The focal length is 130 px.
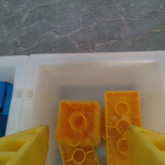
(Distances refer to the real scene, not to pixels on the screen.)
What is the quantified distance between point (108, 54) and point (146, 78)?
0.045 m

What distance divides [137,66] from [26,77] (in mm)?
93

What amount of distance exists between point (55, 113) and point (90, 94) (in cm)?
5.4

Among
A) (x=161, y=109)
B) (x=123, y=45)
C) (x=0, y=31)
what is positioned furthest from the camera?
(x=0, y=31)

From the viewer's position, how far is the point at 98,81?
160mm

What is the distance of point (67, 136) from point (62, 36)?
0.155 metres

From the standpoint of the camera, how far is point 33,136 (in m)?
0.075

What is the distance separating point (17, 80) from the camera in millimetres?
115

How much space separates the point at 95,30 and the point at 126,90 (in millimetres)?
107

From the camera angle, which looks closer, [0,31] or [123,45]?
[123,45]

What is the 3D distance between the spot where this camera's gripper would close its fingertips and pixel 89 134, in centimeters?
2.8

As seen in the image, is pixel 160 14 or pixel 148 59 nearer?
pixel 148 59

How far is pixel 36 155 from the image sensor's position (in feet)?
0.239

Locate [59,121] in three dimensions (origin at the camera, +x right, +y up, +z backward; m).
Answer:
(-0.021, -0.036, -0.123)

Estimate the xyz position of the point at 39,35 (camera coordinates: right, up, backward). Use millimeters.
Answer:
(-70, 76, -220)

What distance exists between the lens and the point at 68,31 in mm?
216

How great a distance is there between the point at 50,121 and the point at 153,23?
0.205 m

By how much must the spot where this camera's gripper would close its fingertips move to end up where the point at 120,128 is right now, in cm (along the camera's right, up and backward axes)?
(3.0, -0.6, -2.3)

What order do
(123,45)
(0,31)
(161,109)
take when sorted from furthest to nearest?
(0,31), (123,45), (161,109)

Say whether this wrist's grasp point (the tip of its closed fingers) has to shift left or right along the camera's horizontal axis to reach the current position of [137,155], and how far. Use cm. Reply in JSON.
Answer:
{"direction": "right", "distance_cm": 2.7}

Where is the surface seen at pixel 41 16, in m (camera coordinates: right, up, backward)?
(-0.070, 0.113, -0.230)

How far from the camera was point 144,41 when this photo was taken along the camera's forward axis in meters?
0.196

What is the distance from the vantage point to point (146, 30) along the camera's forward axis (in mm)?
201

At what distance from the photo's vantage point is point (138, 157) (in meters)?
0.074

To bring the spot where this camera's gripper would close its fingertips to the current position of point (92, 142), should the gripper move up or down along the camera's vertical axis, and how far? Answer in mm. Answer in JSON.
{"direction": "down", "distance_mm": 18}

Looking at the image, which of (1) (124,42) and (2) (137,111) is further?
(1) (124,42)

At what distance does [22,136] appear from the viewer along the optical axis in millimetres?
75
